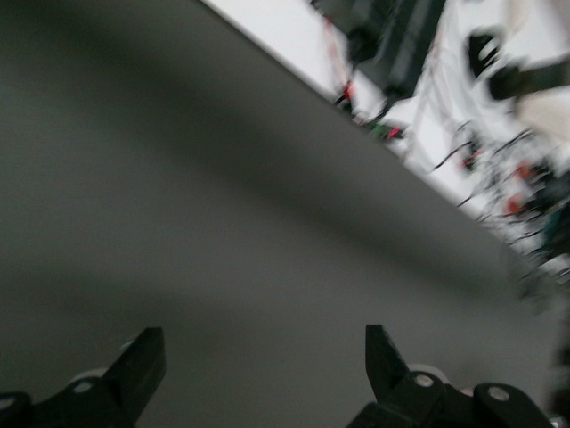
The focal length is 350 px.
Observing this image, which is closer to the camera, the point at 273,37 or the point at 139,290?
the point at 139,290

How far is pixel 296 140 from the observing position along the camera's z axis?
1.790 feet

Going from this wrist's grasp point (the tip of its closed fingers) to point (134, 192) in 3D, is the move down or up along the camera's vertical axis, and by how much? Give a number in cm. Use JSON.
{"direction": "up", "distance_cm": 9.3}

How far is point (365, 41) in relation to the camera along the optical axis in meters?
0.572

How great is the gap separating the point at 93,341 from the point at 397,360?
405mm

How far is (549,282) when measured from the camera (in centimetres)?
122.5

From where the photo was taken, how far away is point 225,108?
0.474m

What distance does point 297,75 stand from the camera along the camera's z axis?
54.1 centimetres

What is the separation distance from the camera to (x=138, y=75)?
1.339 feet

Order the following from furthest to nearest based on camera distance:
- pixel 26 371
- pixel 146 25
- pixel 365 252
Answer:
pixel 365 252
pixel 146 25
pixel 26 371

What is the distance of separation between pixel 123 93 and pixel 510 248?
1.083m

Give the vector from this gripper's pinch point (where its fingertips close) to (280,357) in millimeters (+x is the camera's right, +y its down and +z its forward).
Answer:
(-3, 167, 401)

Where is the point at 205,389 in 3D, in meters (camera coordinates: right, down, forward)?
(-0.119, 0.247, 0.493)

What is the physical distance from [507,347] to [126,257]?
1.147 meters

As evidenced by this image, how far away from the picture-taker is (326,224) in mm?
598

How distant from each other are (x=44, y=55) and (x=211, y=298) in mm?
343

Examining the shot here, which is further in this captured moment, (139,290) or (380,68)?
(380,68)

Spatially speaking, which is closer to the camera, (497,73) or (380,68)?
(380,68)

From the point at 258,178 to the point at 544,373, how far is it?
1401 millimetres

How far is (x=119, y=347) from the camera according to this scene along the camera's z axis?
423mm

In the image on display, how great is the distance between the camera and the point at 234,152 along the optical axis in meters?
0.488

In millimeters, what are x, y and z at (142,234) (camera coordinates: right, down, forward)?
(-181, 21, 426)

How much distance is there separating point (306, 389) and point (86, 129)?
526 millimetres

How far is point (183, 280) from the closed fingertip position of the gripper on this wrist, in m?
0.325

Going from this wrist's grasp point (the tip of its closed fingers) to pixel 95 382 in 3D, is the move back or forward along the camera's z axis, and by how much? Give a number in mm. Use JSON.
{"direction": "back", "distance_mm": 57}

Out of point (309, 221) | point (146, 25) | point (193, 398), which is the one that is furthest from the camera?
point (309, 221)

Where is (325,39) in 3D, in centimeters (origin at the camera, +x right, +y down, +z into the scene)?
(6.2, -29.5, 56.9)
